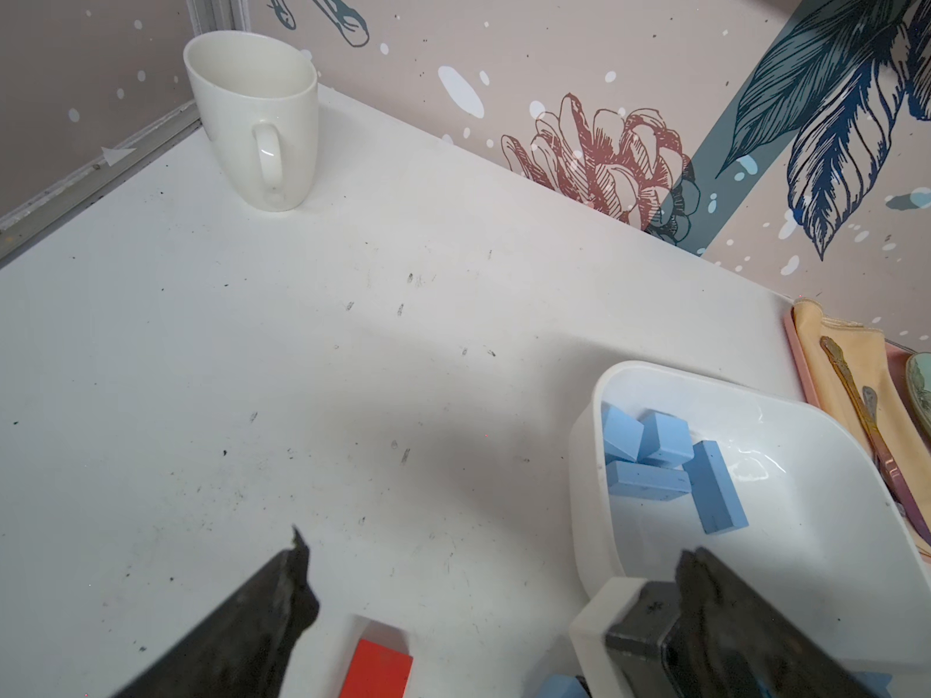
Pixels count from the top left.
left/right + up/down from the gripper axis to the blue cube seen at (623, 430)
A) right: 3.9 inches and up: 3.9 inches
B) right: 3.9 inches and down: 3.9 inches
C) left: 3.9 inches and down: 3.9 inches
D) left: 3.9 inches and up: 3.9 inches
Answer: B
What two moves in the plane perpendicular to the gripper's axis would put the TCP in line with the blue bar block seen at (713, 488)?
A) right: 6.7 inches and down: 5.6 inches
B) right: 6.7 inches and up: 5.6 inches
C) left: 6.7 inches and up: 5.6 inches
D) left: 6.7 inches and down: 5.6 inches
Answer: A
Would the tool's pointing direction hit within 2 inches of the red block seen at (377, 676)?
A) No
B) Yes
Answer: A
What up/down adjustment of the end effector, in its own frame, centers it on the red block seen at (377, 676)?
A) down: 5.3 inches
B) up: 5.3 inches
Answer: A
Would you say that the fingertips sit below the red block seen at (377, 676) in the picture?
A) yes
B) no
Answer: B
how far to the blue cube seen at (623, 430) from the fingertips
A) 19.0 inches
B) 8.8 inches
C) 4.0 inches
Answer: B
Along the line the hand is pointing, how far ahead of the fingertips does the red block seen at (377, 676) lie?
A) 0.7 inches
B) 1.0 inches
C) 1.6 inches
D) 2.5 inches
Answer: C
